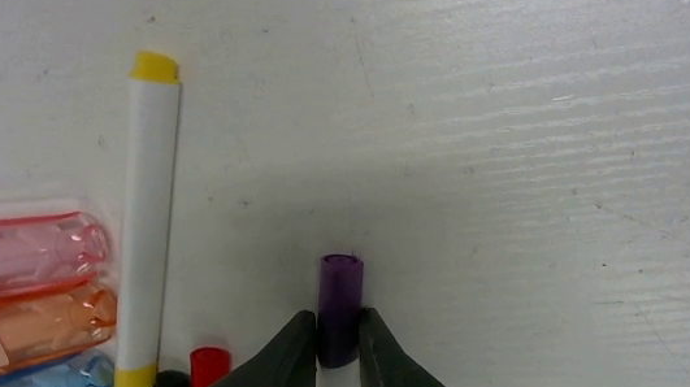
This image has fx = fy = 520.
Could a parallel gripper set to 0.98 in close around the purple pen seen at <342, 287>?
Yes.
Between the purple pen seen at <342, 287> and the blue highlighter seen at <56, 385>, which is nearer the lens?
purple pen
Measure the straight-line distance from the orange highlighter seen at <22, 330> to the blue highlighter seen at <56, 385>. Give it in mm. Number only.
20
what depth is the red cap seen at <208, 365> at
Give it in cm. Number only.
15.6
